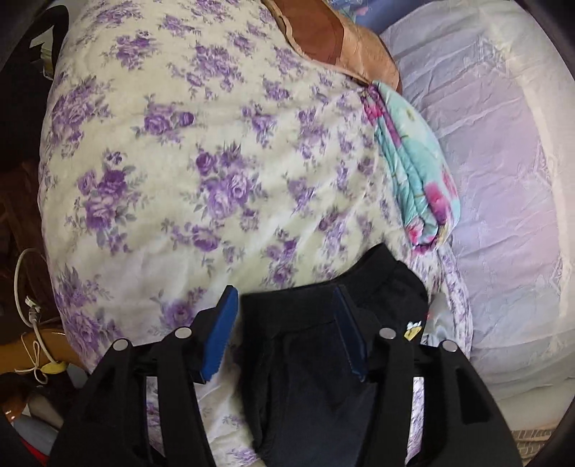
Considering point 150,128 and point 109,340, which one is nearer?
point 109,340

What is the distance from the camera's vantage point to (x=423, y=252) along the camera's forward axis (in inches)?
17.62

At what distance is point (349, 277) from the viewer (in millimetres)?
248

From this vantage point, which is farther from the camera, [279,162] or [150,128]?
[279,162]

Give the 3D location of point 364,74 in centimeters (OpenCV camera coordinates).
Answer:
(20.5, -41.8, 42.5)

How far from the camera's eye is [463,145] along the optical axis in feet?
1.830

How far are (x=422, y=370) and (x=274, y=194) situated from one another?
180mm

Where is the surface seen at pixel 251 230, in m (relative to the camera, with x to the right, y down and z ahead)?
(-0.027, -0.005, 0.177)

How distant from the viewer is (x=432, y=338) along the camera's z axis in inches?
18.87

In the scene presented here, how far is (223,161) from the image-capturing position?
0.549 feet

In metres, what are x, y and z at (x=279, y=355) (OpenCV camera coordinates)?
(-0.004, 0.090, 0.152)

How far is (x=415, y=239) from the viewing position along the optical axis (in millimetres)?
443

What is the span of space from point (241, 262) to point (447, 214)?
501 mm

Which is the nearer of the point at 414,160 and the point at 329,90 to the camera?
the point at 329,90

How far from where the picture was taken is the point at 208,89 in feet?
0.546

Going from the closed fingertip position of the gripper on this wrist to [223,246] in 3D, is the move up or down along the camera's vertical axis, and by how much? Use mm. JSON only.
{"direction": "up", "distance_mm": 28}

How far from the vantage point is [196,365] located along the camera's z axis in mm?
64

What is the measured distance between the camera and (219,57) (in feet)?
0.595

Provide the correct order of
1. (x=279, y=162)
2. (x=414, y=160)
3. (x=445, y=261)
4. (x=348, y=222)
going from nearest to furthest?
(x=279, y=162)
(x=348, y=222)
(x=414, y=160)
(x=445, y=261)

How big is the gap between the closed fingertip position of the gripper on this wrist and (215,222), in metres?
0.072

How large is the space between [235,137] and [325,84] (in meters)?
0.259

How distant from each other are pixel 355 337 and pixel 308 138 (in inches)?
9.57

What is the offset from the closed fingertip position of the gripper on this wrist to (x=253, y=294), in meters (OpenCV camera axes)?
(-0.023, 0.008, 0.033)

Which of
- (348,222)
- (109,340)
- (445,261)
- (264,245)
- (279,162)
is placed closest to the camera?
(109,340)

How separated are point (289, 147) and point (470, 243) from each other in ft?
2.759

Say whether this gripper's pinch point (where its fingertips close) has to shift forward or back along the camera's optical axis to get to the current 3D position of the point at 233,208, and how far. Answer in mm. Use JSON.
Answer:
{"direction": "forward", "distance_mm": 38}

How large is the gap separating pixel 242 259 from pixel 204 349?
9.7 centimetres
